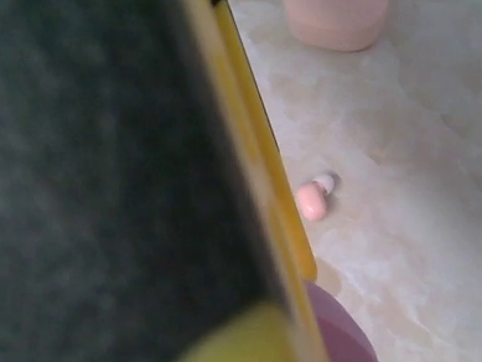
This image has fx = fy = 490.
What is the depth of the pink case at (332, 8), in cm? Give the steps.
Actual size ~ 5.8 cm
Opposite edges: (283, 5), (387, 12)
Size in the image = sqrt((387 - 283)**2 + (12 - 5)**2) = 104 px
Distance from the camera = focal length * actual size / size in the image = 490 * 5.8 / 104 = 27.3 cm
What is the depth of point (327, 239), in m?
0.269
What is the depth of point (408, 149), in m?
0.272
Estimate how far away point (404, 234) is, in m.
0.262
